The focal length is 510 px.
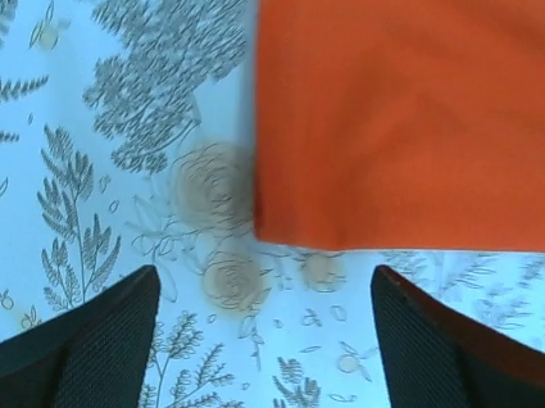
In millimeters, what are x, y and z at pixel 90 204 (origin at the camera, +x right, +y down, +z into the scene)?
(-78, 0, 215)

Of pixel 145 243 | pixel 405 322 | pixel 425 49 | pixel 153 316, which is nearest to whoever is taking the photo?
pixel 405 322

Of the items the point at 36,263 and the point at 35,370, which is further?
the point at 36,263

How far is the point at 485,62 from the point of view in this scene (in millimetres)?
190

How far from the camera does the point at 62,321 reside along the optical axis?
100mm

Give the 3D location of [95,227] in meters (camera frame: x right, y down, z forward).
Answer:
(-0.077, 0.010, 0.217)

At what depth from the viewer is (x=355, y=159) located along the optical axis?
0.661ft

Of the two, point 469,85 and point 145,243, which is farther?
point 145,243

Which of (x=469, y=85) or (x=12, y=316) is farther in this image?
(x=12, y=316)

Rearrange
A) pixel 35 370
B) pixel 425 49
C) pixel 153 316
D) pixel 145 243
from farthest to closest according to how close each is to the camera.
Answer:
pixel 145 243, pixel 425 49, pixel 153 316, pixel 35 370

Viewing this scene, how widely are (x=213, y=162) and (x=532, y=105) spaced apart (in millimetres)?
126

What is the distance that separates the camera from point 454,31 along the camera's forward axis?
0.188 meters

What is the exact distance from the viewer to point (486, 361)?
8.0cm

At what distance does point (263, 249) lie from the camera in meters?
0.216

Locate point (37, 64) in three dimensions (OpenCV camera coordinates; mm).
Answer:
(-94, -56, 201)

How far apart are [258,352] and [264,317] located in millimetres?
18

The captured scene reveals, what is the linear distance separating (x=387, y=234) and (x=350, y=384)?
7.5 centimetres

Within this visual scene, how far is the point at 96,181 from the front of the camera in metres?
0.212

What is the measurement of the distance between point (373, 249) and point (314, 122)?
0.059 m

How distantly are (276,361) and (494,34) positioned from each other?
0.163 metres

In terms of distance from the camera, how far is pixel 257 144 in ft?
0.657

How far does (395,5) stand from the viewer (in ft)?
0.611

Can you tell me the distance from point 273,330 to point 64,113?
129 millimetres
